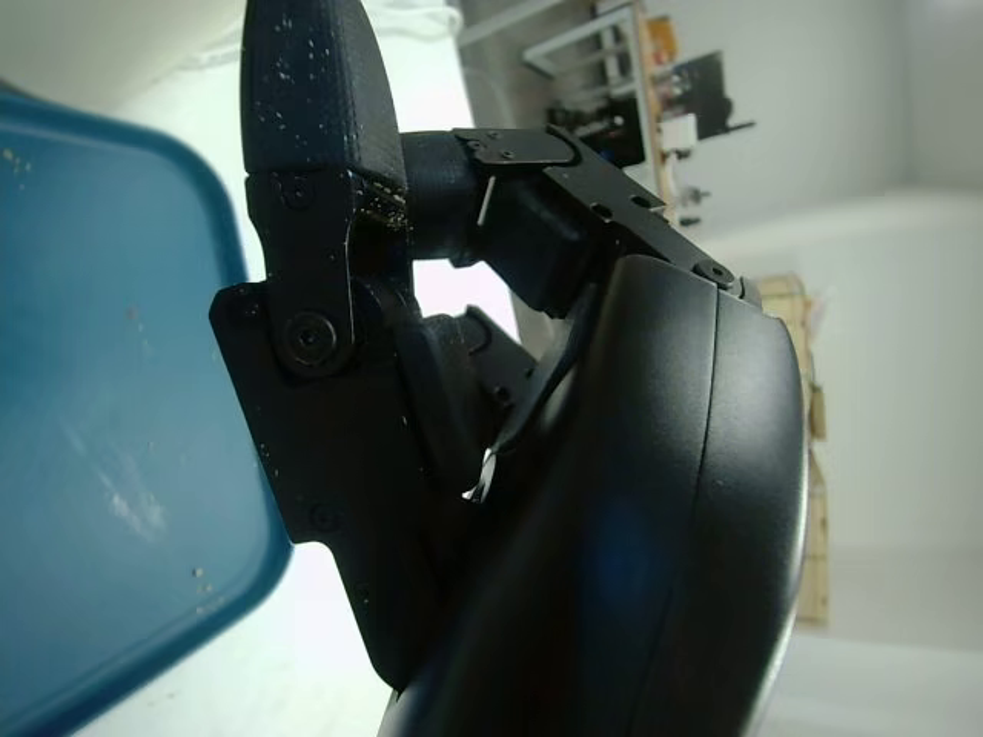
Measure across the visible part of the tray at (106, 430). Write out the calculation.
Physical span ≈ 25.1 cm
Edges: (145, 129), (145, 682)
Span in the image = 682 - 129 = 553 px
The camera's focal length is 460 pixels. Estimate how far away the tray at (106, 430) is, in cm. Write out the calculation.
Distance = focal length * physical span / span in the image = 460 * 25.1 / 553 = 20.9 cm
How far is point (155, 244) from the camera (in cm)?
21.9
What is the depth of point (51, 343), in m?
0.18
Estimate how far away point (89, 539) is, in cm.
18.9
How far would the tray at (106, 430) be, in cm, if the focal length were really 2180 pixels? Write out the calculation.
Distance = focal length * physical span / span in the image = 2180 * 25.1 / 553 = 98.9 cm
